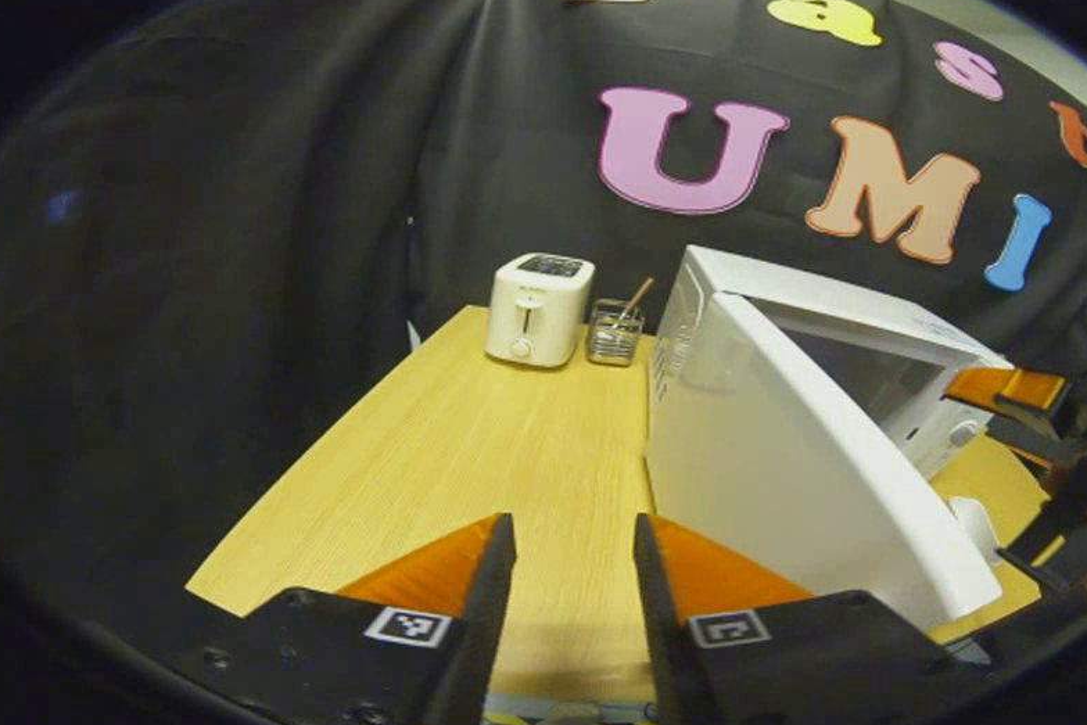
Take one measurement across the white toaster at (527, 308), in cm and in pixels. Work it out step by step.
True span ≈ 12.5 cm
Edge pixels: (489, 302), (581, 317)
Apparent span = √((581 - 489)² + (317 - 302)²) = 93 px
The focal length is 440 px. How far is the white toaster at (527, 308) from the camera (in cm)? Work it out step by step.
Distance from the camera = focal length × true span / apparent span = 440 × 12.5 / 93 = 59.1 cm
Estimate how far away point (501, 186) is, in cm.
70.3
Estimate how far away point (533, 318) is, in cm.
57.7
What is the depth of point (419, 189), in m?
0.70
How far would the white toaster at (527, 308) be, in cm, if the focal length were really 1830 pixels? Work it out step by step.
Distance from the camera = focal length × true span / apparent span = 1830 × 12.5 / 93 = 246.0 cm
